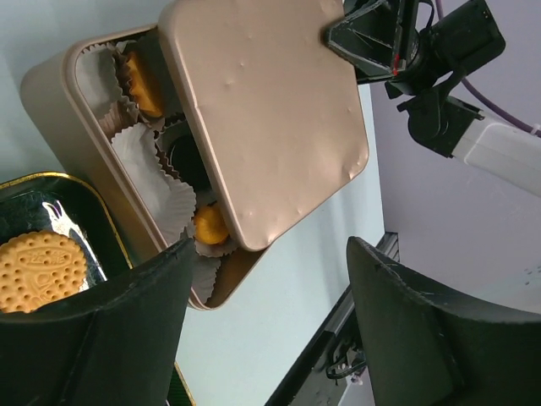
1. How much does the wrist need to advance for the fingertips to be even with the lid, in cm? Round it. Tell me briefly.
Along the tool axis, the lid sits beyond the tool tip by 13 cm.
